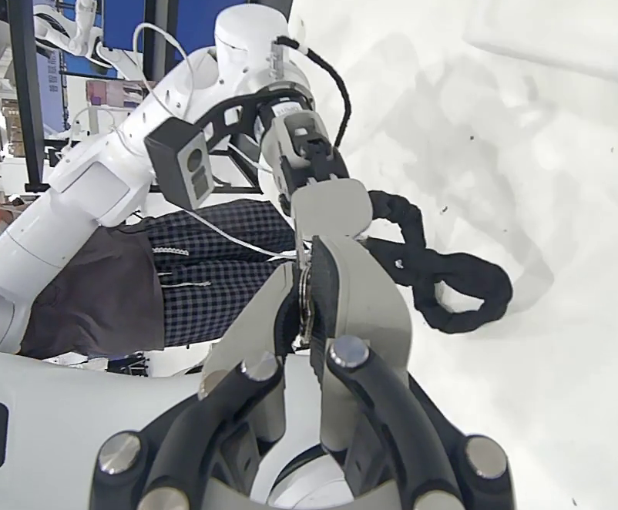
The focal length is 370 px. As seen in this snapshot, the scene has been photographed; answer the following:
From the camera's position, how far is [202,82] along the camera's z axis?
0.401 m

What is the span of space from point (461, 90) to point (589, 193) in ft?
0.577

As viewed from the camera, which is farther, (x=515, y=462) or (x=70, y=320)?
(x=70, y=320)

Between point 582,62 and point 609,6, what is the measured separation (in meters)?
0.042

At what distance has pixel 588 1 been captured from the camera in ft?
0.873

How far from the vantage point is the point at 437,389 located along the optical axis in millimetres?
461

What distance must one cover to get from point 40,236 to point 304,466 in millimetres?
492

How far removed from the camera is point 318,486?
1.731 feet

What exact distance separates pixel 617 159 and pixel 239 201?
33.92 inches

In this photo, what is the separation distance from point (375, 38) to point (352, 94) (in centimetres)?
8.0

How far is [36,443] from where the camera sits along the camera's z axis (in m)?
0.358

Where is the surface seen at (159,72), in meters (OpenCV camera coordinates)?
(-0.475, -0.567, 1.153)

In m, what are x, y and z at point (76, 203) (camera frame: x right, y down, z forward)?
(-0.318, -0.068, 0.499)

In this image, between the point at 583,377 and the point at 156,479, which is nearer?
the point at 156,479

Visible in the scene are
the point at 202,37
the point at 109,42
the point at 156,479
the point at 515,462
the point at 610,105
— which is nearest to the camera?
the point at 156,479

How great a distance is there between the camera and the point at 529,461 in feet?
1.188

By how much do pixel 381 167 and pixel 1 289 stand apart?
55.3 centimetres

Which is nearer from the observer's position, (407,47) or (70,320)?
(407,47)

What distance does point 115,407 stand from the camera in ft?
1.413

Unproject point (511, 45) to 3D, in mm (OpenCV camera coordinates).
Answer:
(178, -186, 319)

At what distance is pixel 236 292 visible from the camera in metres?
0.936

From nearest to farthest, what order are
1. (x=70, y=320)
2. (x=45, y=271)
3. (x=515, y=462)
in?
(x=515, y=462), (x=45, y=271), (x=70, y=320)

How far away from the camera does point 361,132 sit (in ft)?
1.781
